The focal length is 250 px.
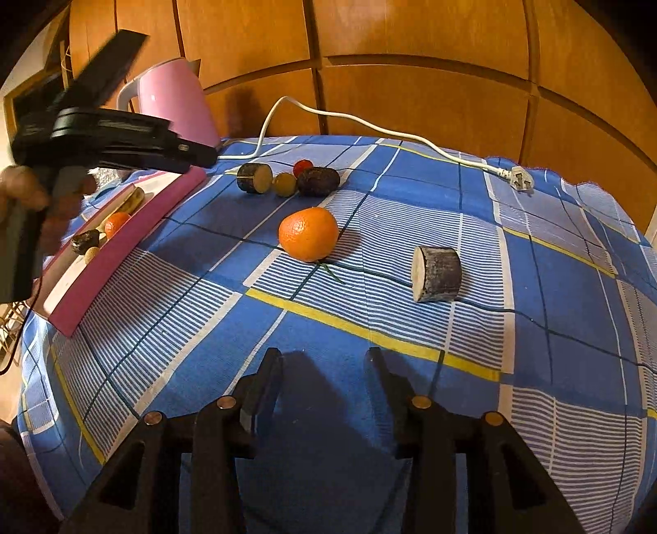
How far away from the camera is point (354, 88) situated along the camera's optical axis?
1.148 feet

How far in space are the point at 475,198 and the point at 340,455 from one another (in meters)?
0.265

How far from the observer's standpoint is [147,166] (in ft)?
0.584

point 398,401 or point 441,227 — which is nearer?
point 398,401

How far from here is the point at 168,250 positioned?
0.208 metres

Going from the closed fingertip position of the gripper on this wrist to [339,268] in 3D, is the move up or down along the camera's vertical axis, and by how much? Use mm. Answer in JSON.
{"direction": "up", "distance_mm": 50}

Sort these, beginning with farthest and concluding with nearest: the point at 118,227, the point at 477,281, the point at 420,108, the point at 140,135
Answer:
the point at 420,108, the point at 118,227, the point at 477,281, the point at 140,135

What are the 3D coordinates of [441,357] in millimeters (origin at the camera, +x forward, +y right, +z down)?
(119, 62, 37)

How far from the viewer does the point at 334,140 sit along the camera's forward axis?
38.6cm

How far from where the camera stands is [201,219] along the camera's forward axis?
0.240 m

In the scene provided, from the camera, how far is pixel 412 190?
24.1 cm

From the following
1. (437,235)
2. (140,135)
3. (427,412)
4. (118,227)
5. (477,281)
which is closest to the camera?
(427,412)

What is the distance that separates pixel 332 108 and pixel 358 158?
0.633 ft

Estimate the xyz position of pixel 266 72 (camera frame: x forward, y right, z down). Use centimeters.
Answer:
(37.5, -11.7, -44.5)

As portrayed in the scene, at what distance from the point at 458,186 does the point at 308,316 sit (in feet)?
0.771

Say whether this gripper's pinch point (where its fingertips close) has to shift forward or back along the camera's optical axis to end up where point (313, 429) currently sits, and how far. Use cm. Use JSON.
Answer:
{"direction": "back", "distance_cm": 2.8}

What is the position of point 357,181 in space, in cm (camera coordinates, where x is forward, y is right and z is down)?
(26.2, 3.8, -11.8)

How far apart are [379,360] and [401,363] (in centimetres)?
2.3

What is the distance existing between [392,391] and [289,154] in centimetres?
37.1

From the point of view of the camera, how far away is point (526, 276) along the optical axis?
0.149 metres

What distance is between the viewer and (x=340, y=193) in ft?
0.811

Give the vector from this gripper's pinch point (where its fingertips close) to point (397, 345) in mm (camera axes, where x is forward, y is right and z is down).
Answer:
(-1, 38, -6)

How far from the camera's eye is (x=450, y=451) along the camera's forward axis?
2.05 inches

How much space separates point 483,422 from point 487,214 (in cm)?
21.4

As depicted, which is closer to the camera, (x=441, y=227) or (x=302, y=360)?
(x=302, y=360)

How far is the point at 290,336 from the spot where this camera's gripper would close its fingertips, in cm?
2.3

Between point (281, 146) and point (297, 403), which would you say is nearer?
point (297, 403)
